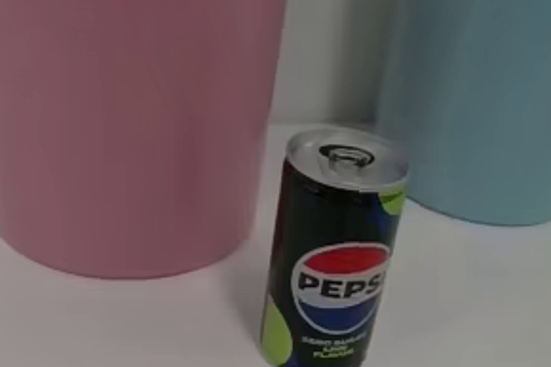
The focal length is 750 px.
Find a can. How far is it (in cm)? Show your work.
Pixel: (337, 225)
Edge pixels: (272, 245), (389, 262)
Span in the image = √((389 - 272)² + (262 - 245)²) = 118 px
Real span ≈ 5.0 cm
Distance = focal length · real span / span in the image = 750 · 5.0 / 118 = 31.8 cm
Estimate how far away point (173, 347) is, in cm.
34.9
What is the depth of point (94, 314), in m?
0.36
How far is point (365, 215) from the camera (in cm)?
29.5
